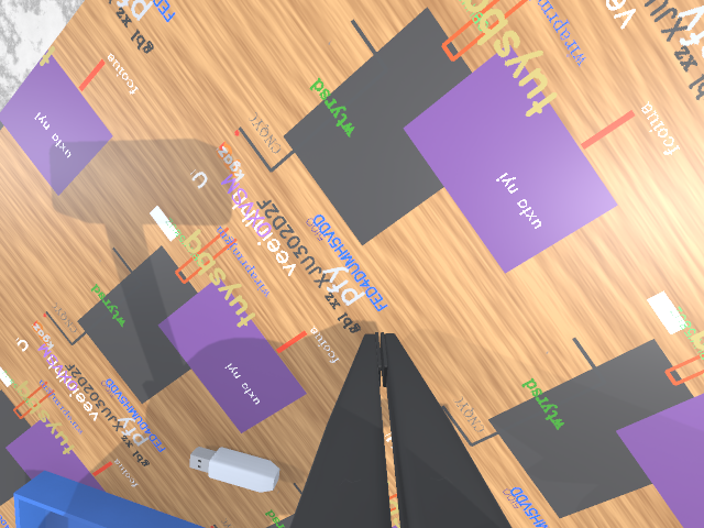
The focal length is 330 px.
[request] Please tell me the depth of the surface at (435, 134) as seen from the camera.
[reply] Approximately 130mm
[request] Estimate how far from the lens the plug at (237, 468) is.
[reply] Approximately 167mm
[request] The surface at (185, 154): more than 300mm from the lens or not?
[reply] No
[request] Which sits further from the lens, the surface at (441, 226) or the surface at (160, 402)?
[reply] The surface at (160, 402)
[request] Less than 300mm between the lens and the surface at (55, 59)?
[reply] Yes
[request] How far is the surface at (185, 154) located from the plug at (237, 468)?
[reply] Approximately 155mm
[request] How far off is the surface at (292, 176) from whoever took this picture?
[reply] Approximately 144mm
